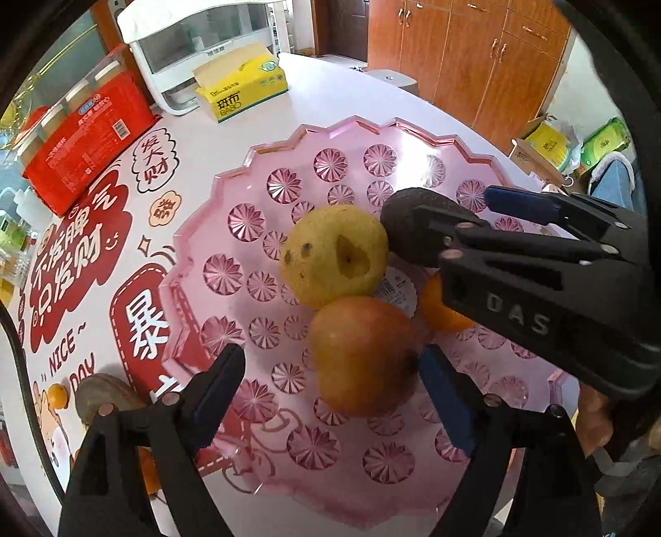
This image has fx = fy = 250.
How much farther from the camera is the point at column 284, row 200 than the point at column 325, row 236, in inches? Roughly is fine. 2 inches
How much farther from the camera is the point at column 250, row 131 than the point at column 429, row 203, in inches? Roughly is fine. 6 inches
Checking: how far is the pear @ column 364, row 355 from my camera right now, in inches? Roughly is fine. 4 inches
Taking 4.2 inches as the threshold, is the point at column 255, row 208 beyond it from the camera? Yep
depth of the point at column 323, row 265
Give it in inches. Roughly is fine. 6 inches
Less than 4 inches between the lens and the point at column 472, row 341? Nope
